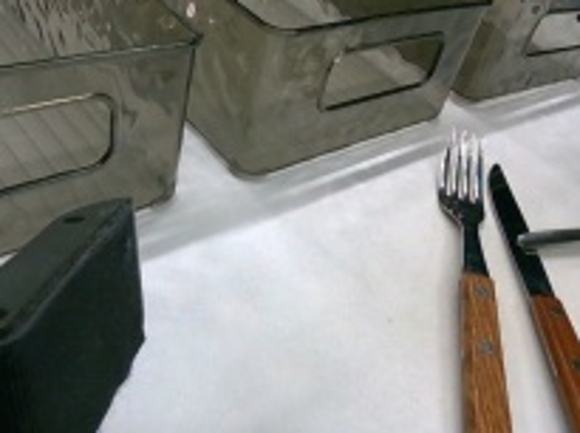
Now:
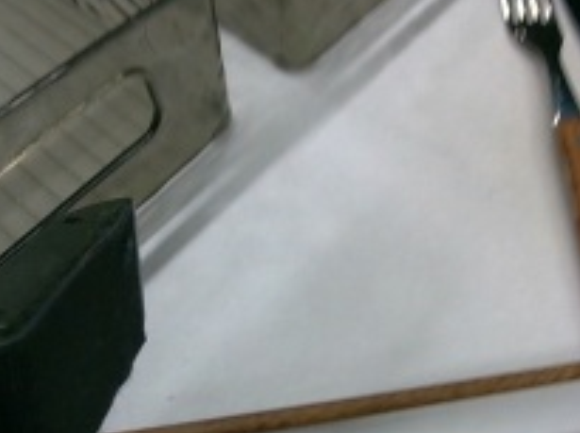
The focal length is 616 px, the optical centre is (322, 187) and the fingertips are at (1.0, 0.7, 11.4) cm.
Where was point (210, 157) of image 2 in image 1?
[144, 219]
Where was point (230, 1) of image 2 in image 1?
[207, 106]
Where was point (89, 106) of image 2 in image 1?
[49, 108]
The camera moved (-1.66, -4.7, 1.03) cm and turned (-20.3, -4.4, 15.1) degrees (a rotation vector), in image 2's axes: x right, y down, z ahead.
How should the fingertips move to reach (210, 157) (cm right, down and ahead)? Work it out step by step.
Same point in image 1: (144, 219)
Lens distortion: small
Without the rotation = (144, 219) rotated by (20.3, 4.4, -15.1) degrees = (175, 40)
Shift in y = 40 - 157 = -117 px
Pixels from centre = 40 - 187 = -147 px
Depth = (focal length × move down - pixels from centre × move ahead) / shift = (616 × (-4.7) - (-147) × 1.03) / (-117) = (-2895.2 - (-151.41)) / (-117) = -2743.79 / (-117) = 23.5 cm
Right of the camera = (x - centre x) × depth / focal length = (210 - 322) × 23.5 / 616 = -4.3 cm
Down from the camera = (y - centre y) × depth / focal length = (157 - 187) × 23.5 / 616 = -1.1 cm
From the fingertips = (right, down, depth) - fingertips = (-4.3, -1.1, 23.5) - (1.0, 0.7, 11.4) = (-5.3, -1.8, 12.1) cm
If I closed now, would that point be between the fingertips? no
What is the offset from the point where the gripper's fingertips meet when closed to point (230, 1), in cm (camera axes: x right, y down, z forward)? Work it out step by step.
Same point in image 1: (207, 106)
Lens distortion: small
Without the rotation = (207, 106) rotated by (20.3, 4.4, -15.1) degrees = (196, -100)
Shift in y = -100 - 1 = -101 px
Pixels from centre = -100 - 187 = -287 px
Depth = (focal length × move down - pixels from centre × move ahead) / shift = (616 × (-4.7) - (-287) × 1.03) / (-101) = (-2895.2 - (-295.61)) / (-101) = -2599.59 / (-101) = 25.7 cm
Right of the camera = (x - centre x) × depth / focal length = (230 - 322) × 25.7 / 616 = -3.8 cm
Down from the camera = (y - centre y) × depth / focal length = (1 - 187) × 25.7 / 616 = -7.8 cm
From the fingertips = (right, down, depth) - fingertips = (-3.8, -7.8, 25.7) - (1.0, 0.7, 11.4) = (-4.8, -8.5, 14.3) cm
If I closed now, would that point be between the fingertips? no
